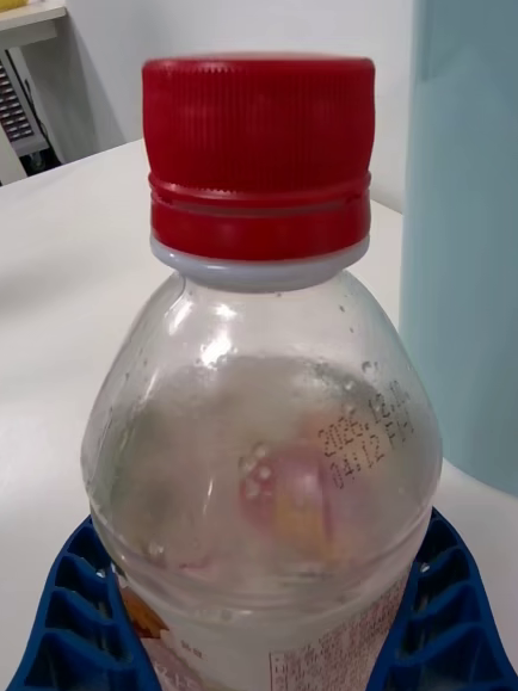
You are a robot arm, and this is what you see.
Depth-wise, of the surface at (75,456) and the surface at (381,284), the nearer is the surface at (75,456).
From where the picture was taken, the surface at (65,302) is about 404 mm away.
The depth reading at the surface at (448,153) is 157 mm.
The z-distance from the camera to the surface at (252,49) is 540 mm.
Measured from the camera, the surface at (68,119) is 1855 mm away.
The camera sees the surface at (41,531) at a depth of 248 mm.
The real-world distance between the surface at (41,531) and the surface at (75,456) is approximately 47 mm.
